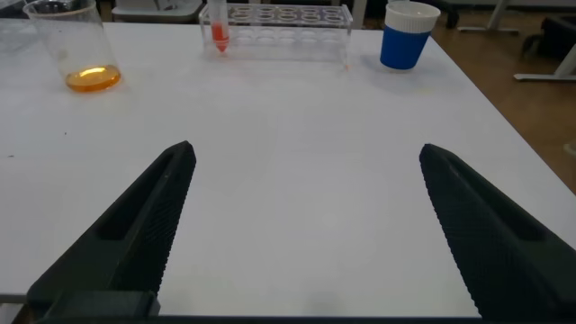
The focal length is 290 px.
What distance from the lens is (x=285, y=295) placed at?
0.223m

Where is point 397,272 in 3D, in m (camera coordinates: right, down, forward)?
(0.091, 0.088, 0.238)

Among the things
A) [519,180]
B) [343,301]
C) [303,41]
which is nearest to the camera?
[343,301]

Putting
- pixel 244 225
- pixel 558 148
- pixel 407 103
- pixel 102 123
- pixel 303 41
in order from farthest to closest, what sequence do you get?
1. pixel 558 148
2. pixel 303 41
3. pixel 407 103
4. pixel 102 123
5. pixel 244 225

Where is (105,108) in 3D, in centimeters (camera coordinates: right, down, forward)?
(-24.5, -7.7, 39.4)

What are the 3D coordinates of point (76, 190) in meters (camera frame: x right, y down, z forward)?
(-0.210, 0.025, 0.291)

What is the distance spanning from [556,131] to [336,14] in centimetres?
178.4

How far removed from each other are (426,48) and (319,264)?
499 mm

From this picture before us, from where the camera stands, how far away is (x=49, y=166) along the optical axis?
0.313 metres

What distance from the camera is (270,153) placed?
1.106 feet

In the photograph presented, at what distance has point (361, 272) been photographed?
23.8 cm

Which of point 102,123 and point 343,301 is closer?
point 343,301

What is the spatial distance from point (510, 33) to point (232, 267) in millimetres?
3465

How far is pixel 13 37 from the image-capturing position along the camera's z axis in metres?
0.540

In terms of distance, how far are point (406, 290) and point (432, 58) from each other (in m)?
0.452

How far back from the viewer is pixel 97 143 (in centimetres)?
34.2

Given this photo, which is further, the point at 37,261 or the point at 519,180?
the point at 519,180

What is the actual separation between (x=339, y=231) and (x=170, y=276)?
14.7 centimetres

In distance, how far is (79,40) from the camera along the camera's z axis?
380 millimetres

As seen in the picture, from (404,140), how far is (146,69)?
41.2 centimetres

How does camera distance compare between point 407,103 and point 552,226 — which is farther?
point 407,103

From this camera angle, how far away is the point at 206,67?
0.487 m

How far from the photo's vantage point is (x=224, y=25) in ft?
1.534
